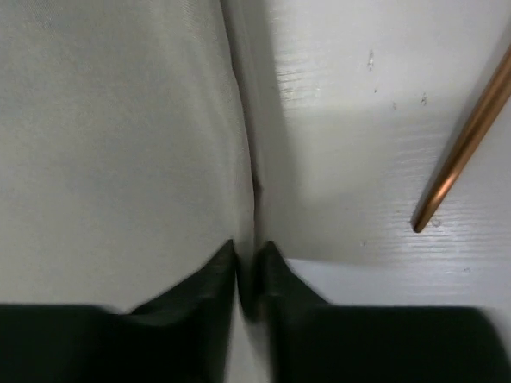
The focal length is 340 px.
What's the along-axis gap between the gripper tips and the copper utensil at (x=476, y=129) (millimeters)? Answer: Around 11 millimeters
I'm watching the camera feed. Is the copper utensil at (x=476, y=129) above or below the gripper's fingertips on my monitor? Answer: Above
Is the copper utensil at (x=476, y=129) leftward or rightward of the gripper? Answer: Right
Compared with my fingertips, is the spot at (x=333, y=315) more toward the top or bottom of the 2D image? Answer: Bottom
